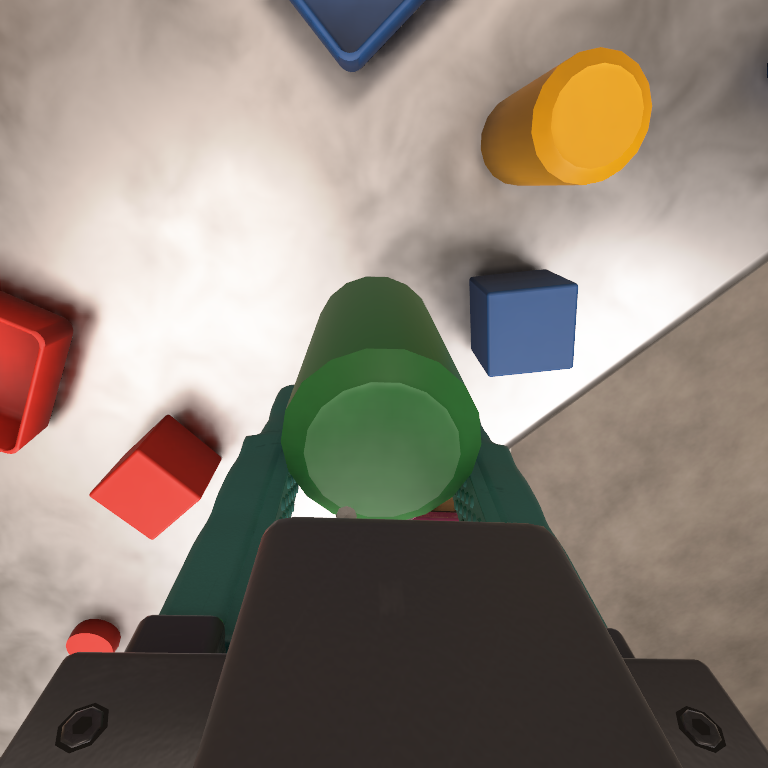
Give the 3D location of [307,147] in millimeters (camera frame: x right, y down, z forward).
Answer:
(-44, -135, 266)

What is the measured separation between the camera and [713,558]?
4.884 feet

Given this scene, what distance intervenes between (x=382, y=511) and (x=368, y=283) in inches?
3.53

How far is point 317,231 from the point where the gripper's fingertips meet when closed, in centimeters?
15.9

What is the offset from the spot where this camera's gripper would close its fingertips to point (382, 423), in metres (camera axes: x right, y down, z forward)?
(0.003, 0.000, -0.064)

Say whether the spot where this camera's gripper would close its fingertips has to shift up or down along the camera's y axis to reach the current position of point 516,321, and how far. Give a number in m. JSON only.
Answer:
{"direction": "up", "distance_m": 0.044}

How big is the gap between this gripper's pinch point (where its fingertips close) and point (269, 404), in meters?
0.177

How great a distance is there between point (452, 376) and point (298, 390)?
0.035 metres

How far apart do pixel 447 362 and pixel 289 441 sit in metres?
0.042

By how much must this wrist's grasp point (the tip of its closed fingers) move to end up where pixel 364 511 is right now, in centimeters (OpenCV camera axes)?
(-0.1, 2.2, -5.5)

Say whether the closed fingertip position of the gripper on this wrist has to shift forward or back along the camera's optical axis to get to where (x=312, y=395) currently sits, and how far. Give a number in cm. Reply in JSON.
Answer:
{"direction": "back", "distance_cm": 6.5}

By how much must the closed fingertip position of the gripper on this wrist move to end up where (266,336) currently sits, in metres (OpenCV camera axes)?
(-0.074, -0.041, 0.140)

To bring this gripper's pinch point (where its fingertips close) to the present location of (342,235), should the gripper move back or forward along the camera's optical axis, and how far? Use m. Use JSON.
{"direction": "forward", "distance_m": 0.117}

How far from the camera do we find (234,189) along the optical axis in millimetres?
274

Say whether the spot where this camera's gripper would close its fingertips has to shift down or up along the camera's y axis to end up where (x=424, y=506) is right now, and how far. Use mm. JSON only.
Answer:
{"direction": "down", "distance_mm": 21}

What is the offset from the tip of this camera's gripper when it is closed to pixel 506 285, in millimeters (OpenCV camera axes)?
(72, -65, 95)

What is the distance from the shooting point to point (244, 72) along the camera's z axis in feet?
0.825

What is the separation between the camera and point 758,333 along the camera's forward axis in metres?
1.197

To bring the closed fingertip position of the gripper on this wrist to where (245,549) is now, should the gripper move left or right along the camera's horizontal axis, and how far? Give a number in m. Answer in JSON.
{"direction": "left", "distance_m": 0.023}

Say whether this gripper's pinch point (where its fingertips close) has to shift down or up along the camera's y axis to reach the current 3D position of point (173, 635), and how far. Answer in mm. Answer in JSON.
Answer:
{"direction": "down", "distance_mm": 27}
